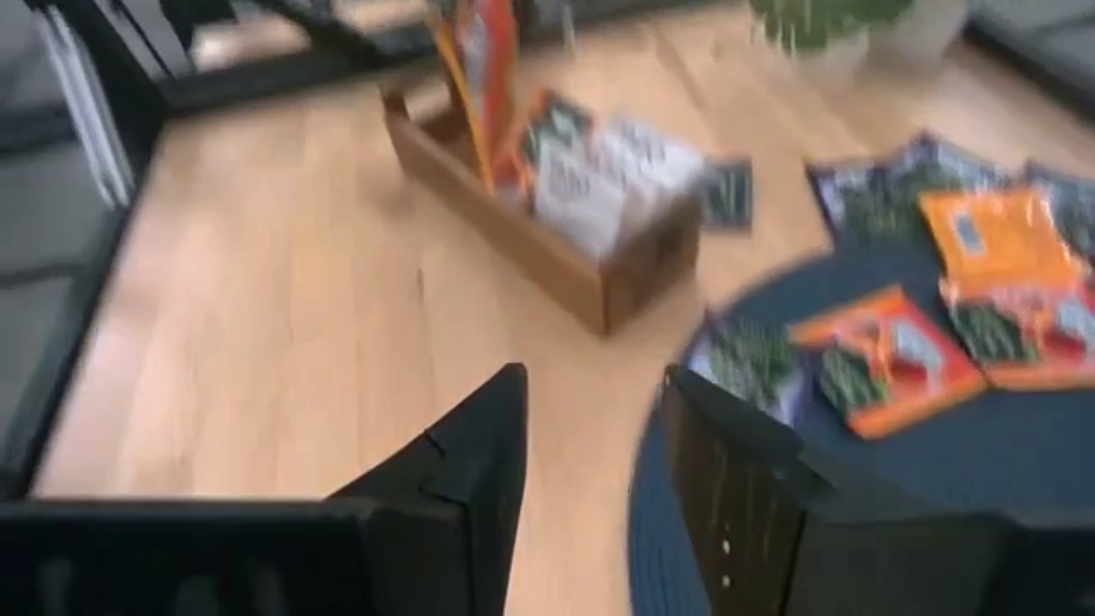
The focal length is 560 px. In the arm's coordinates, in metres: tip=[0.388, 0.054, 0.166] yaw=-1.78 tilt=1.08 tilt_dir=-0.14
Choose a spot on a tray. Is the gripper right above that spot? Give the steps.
Tray: at (589, 180)
Where the gripper would land: (628, 610)
Gap right in the image ~ 0.000 m
Gap up in the image ~ 0.193 m
Image right, in the arm's axes = (cos(yaw), sin(yaw)) = (cos(-1.78), sin(-1.78)) = (-0.208, -0.978)
Image up, in the arm's axes = (-sin(yaw), cos(yaw)) = (0.978, -0.208)
Move = gap right * image right + gap up * image up = 0.000 * (-0.208, -0.978) + 0.193 * (0.978, -0.208) = (0.189, -0.040) m
New position = tip + move = (0.388, 0.054) + (0.189, -0.040) = (0.577, 0.014) m
Length of the move = sqrt(0.189**2 + (-0.040)**2) = 0.193 m
Lined up (within 0.02 m)? 0.193 >= 0.02, so no
